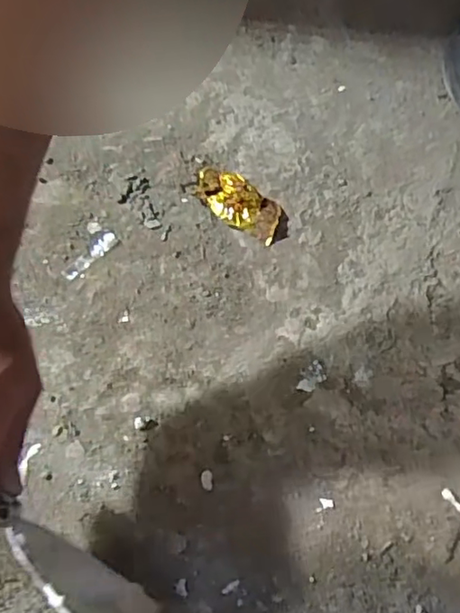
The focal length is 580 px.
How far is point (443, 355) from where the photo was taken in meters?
0.435

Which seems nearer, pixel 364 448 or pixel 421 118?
pixel 364 448

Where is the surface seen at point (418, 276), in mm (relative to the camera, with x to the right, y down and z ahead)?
(145, -23, 445)

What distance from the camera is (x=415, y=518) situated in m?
0.408

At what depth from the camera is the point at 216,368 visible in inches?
17.22

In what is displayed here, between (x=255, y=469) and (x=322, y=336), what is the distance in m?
0.110

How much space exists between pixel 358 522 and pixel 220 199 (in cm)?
26.0

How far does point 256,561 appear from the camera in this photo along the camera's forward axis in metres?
0.401

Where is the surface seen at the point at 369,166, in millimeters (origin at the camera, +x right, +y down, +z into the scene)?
(112, -112, 468)

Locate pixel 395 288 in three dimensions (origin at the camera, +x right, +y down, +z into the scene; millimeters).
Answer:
(127, -13, 444)

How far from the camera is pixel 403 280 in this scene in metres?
0.445

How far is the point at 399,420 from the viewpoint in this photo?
0.425 metres

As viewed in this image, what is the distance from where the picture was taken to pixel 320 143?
47.4cm

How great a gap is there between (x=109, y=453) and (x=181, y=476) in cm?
5.5

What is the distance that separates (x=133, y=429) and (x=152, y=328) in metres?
0.076

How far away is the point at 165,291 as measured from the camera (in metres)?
0.450

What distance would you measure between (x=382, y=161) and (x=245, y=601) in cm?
34.5

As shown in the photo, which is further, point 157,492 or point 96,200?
point 96,200

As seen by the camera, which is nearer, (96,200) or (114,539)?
(114,539)

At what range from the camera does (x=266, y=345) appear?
440 mm

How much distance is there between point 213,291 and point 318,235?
94 millimetres
